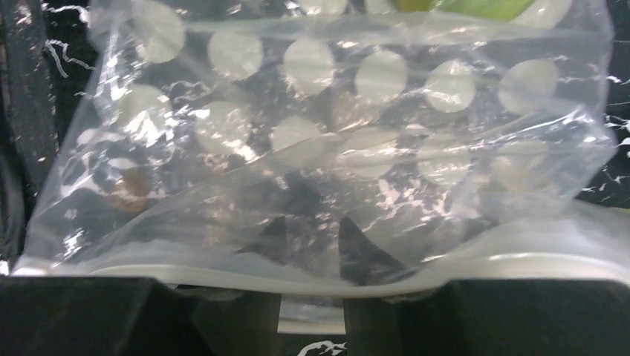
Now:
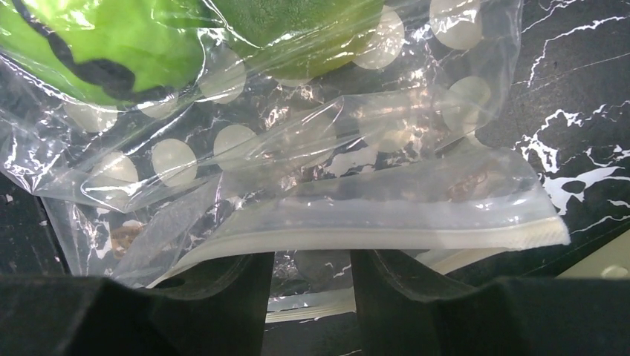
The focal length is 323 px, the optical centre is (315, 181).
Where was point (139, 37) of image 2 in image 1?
out of view
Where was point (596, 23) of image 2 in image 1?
[568, 79]
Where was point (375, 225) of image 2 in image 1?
moved
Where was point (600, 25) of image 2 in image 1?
[570, 81]
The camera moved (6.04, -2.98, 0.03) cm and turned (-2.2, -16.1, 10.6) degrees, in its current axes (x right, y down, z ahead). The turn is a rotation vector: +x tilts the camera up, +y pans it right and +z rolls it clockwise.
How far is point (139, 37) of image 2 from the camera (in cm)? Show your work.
In image 1: out of view, so can't triangulate
Depth by eye ~ 14.0 cm
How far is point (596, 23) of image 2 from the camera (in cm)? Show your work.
In image 1: (568, 79)
Lens distortion: small
Without the rotation = (568, 79) rotated by (2.2, 16.1, -10.6) degrees = (732, -43)
Disparity in x = 732 - 596 = 136 px
Pixels from centre = 732 - 315 = 417 px
Depth = (focal length * move right - pixels from centre * move ahead) / disparity = (323 * 6.04 - 417 * 0.03) / 136 = (1950.92 - 12.51) / 136 = 1938.41 / 136 = 14.3 cm
